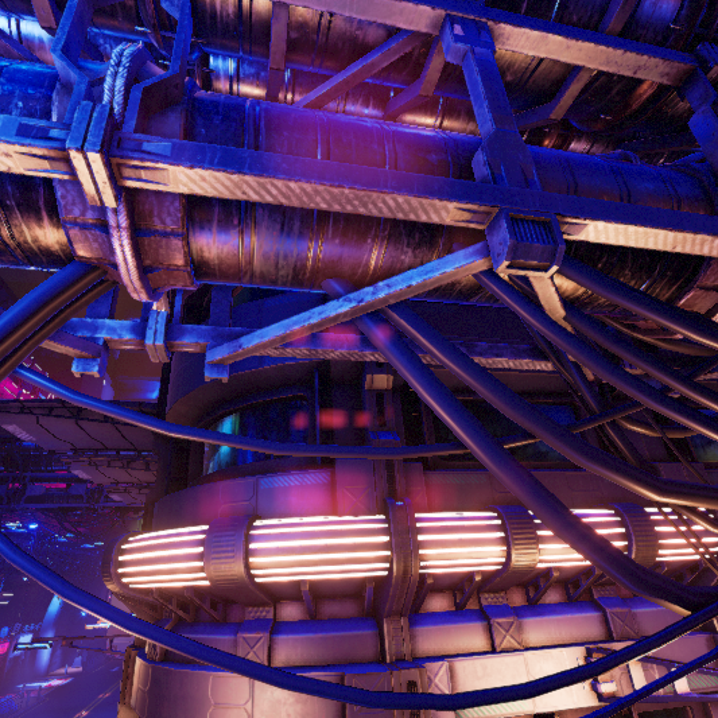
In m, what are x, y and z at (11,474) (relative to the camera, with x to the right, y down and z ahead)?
(-24.28, 8.13, 28.27)

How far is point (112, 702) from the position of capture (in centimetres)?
3381

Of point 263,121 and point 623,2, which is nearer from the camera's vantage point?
point 263,121

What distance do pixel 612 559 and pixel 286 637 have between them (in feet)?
13.8

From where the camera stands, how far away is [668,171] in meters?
4.08

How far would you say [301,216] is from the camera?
10.0 feet

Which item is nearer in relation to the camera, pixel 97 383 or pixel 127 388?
pixel 97 383

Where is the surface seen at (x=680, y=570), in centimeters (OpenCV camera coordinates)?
(492, 327, 672)

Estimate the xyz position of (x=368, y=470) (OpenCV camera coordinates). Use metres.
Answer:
(0.11, 1.52, 5.72)

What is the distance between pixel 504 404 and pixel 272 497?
353 cm

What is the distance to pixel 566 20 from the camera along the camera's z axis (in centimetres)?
439

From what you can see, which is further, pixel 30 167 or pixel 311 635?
pixel 311 635

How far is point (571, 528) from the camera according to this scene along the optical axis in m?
2.98

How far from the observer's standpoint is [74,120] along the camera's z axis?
2.15m

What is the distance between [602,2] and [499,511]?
555 cm

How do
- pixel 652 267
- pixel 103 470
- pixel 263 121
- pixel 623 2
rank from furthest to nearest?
pixel 103 470 > pixel 623 2 > pixel 652 267 > pixel 263 121

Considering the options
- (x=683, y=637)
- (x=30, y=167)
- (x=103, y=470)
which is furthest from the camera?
(x=103, y=470)

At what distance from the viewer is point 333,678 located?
472 cm

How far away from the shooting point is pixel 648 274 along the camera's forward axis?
3878mm

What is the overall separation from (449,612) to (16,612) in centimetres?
6847

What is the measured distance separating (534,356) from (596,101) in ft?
9.60

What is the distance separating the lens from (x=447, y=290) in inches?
148

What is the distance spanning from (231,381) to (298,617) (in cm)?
364
